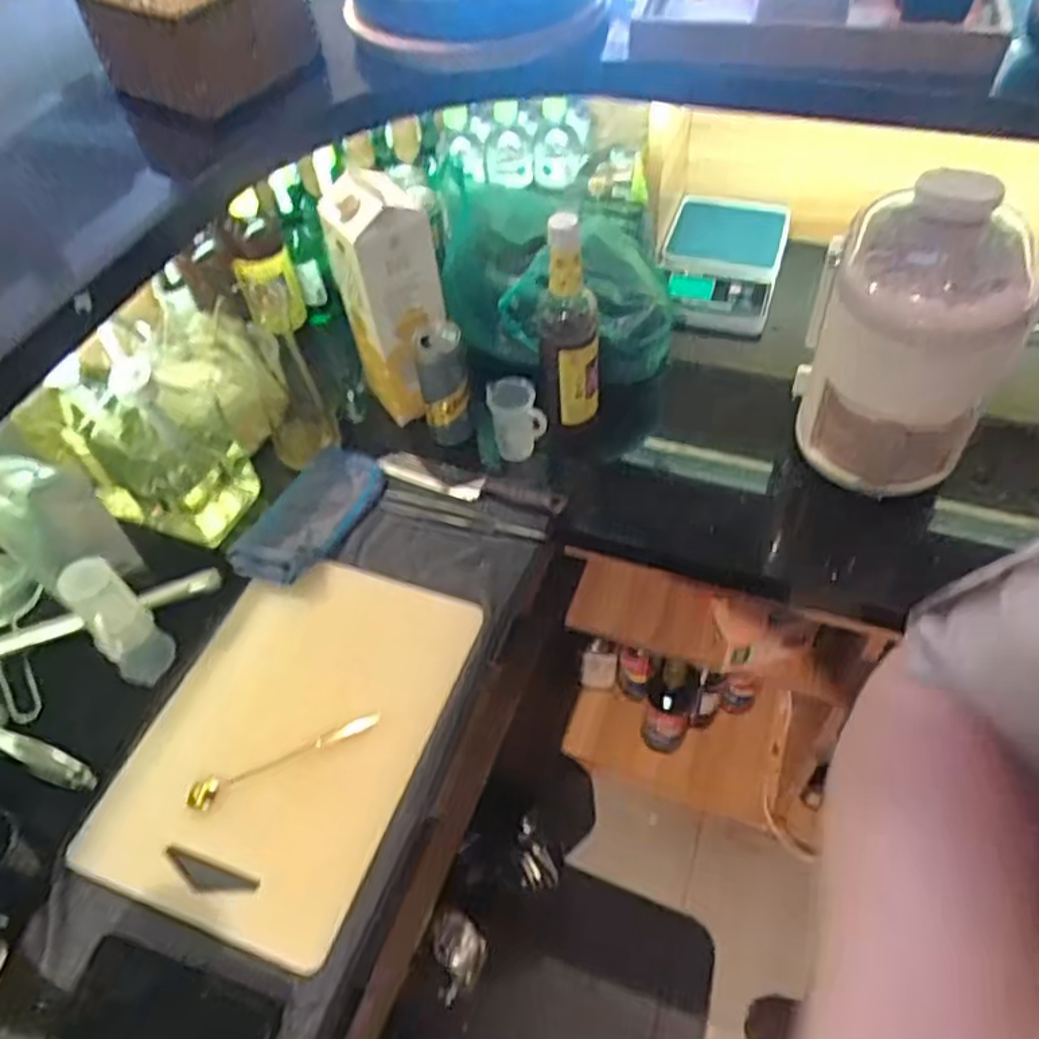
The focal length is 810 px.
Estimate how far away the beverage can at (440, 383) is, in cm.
93.7
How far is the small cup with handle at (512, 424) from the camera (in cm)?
93.9
